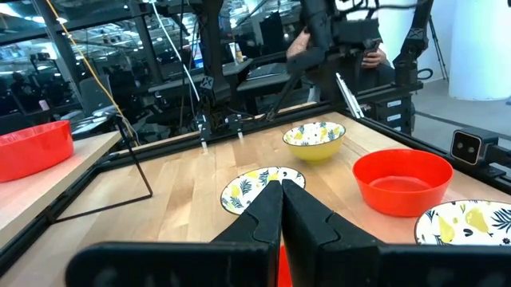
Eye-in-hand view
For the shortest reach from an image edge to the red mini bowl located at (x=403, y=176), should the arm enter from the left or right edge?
right
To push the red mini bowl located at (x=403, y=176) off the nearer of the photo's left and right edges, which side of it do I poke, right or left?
left
